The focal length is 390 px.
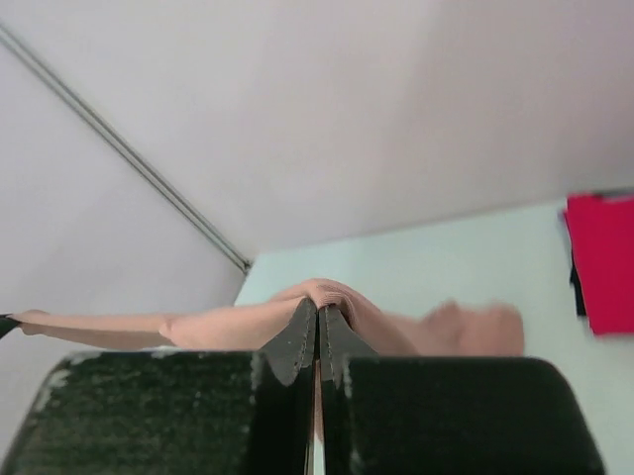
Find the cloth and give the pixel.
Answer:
(342,298)

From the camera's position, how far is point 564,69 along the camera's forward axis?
57.5 centimetres

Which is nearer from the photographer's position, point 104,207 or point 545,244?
point 545,244

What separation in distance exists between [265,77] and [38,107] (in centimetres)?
50.0

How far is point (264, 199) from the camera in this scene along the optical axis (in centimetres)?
100.1

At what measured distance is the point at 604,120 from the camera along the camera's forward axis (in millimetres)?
619

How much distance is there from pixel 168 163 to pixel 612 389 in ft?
3.249

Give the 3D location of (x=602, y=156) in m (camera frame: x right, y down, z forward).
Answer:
(0.497, -0.124, 0.666)

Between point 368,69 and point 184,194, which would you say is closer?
point 368,69

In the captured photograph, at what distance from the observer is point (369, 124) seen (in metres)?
0.736

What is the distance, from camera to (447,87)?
641mm

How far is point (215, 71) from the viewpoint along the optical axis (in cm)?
72.9

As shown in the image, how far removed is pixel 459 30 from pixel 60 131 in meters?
0.819

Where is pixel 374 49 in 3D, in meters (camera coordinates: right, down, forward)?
(0.089, -0.288, 0.621)

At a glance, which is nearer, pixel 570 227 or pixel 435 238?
pixel 570 227

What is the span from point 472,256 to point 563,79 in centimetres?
32.3

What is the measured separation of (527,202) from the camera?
2.408ft

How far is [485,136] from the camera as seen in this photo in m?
0.693
